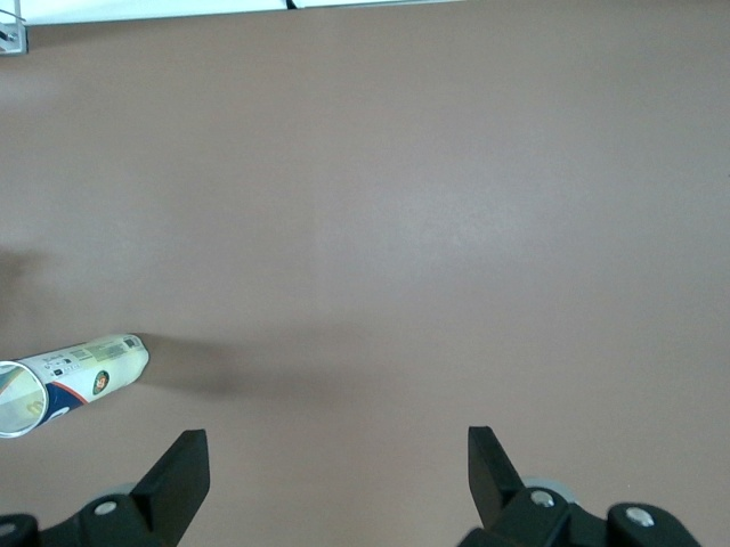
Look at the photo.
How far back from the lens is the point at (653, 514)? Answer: The point at (653, 514) sits about 9.4 cm away.
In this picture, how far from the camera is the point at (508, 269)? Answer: It's roughly 61.8 cm from the lens.
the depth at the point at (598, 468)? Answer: It's about 62.5 cm away.
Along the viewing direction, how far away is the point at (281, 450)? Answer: 64.1 cm.
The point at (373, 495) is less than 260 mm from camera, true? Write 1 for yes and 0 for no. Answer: 0
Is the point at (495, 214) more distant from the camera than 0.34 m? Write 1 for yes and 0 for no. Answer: 1
